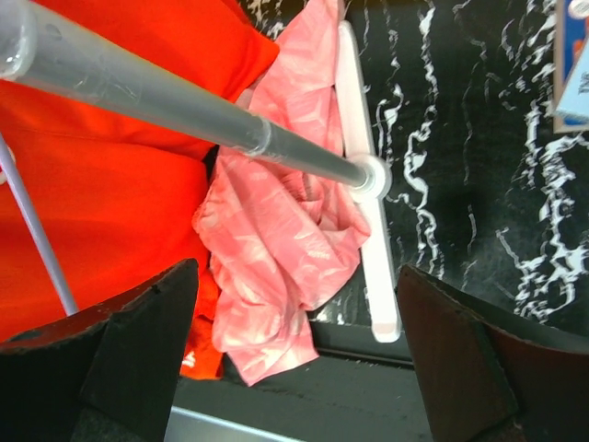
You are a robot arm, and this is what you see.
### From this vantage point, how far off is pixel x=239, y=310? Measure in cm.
about 43.2cm

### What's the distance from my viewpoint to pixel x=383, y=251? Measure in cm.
about 41.0cm

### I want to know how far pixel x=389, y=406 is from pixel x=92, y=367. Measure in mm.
about 424mm

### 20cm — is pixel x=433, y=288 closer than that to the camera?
yes

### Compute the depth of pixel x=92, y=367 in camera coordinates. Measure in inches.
about 3.0in

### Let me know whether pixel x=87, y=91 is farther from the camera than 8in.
no

